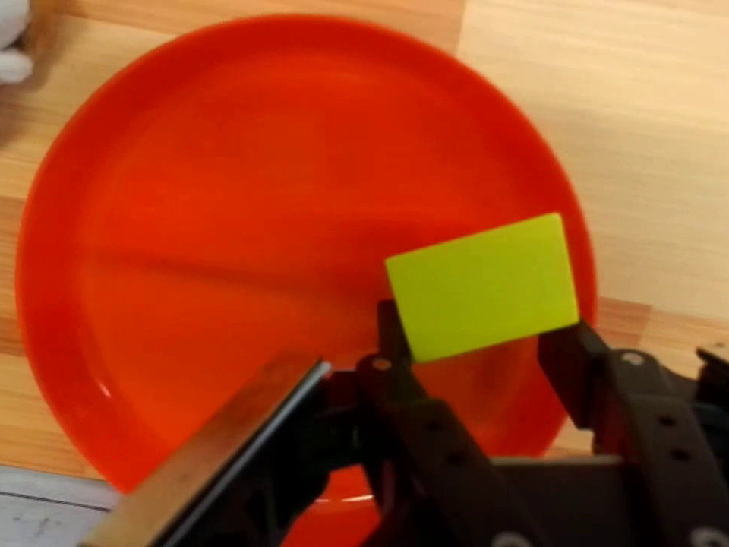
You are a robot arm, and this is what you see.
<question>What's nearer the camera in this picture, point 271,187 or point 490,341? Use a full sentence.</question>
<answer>Between point 271,187 and point 490,341, the one that comes first in depth is point 490,341.</answer>
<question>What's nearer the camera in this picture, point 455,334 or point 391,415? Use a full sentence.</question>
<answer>Between point 455,334 and point 391,415, the one that comes first in depth is point 391,415.</answer>
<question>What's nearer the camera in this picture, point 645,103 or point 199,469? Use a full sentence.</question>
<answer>Between point 645,103 and point 199,469, the one that comes first in depth is point 199,469.</answer>
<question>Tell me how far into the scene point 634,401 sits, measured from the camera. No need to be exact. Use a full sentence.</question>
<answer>Relative to the camera, point 634,401 sits at a depth of 10 centimeters.</answer>
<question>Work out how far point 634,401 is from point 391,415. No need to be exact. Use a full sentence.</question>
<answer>From point 634,401 to point 391,415 it is 5 centimeters.</answer>
